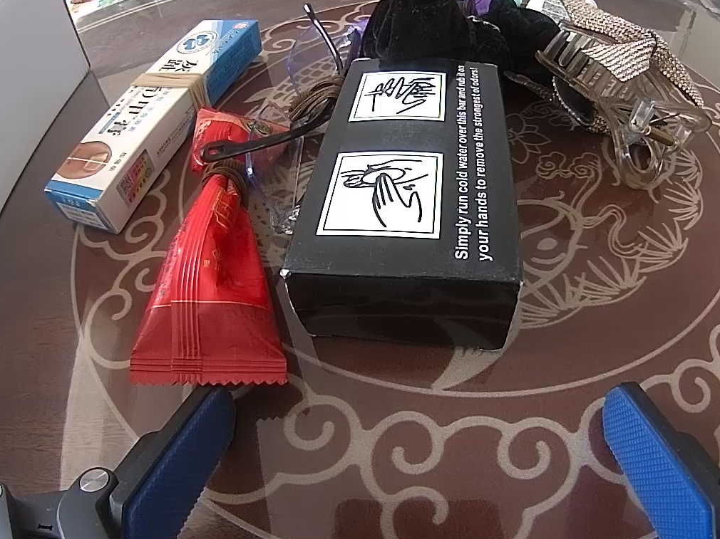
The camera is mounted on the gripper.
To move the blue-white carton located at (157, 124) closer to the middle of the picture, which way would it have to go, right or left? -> right
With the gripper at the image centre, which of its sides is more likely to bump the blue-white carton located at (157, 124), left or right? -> left
